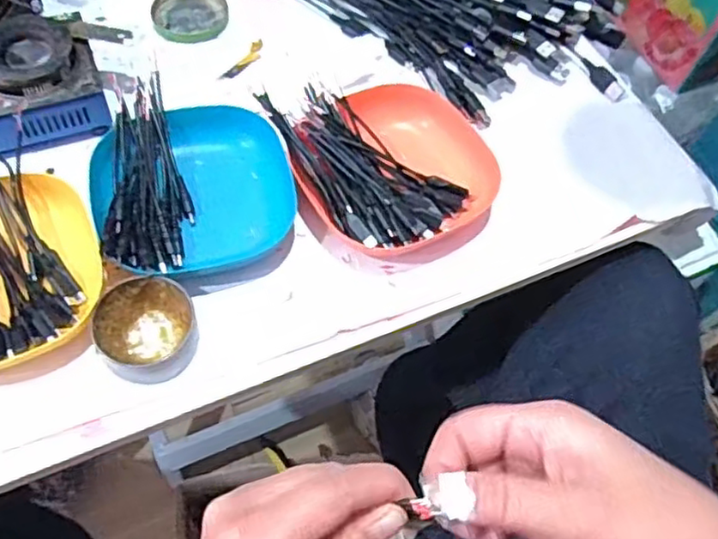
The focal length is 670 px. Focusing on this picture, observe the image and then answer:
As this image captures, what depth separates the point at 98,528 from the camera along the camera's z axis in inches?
33.01

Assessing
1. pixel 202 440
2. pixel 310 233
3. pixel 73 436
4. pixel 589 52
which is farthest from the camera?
pixel 202 440

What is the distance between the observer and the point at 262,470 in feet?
2.592

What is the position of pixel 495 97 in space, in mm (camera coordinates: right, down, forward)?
(113, -143, 566)

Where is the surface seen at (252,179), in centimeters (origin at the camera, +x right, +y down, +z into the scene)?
(-8.0, -6.7, 49.7)

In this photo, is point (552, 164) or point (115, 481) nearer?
point (552, 164)

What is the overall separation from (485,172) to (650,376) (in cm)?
19.0

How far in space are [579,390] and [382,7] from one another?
36.4 centimetres

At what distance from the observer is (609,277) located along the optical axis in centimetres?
52.6

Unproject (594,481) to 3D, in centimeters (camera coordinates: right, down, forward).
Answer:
(9.0, 8.1, 26.4)

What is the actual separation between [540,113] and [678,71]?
0.537 metres

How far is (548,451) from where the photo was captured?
0.926 feet

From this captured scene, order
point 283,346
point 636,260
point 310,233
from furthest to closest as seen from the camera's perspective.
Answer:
1. point 636,260
2. point 310,233
3. point 283,346

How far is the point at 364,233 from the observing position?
46.1cm

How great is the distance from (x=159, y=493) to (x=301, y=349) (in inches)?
22.78

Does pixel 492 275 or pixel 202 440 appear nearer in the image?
pixel 492 275

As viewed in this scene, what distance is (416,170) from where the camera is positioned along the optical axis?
51.9 cm

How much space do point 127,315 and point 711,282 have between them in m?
0.822

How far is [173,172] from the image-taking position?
1.581 feet

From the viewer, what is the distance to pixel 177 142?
505 mm

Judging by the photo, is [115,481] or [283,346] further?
[115,481]

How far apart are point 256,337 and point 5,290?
171 millimetres

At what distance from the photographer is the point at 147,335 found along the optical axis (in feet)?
1.421
